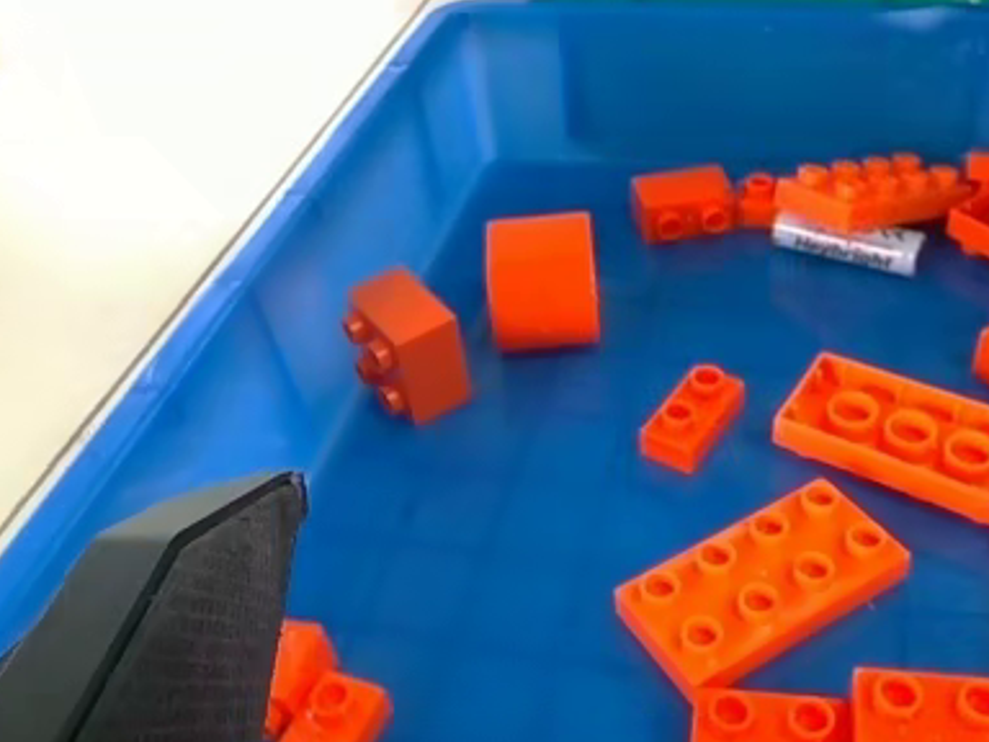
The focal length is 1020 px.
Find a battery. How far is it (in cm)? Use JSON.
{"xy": [887, 251], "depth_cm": 30.2}
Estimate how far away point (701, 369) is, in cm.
27.1
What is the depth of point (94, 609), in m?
0.068
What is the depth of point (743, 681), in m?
0.212
